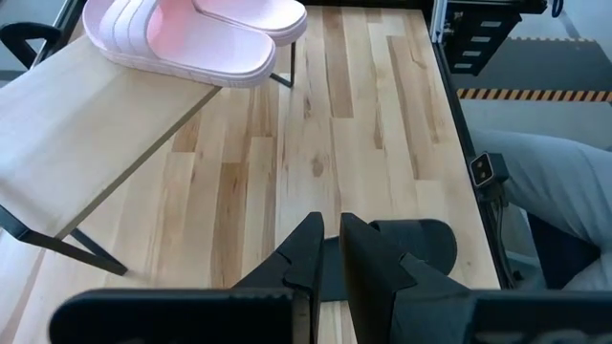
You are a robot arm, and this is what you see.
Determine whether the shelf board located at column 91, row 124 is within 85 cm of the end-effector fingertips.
Yep
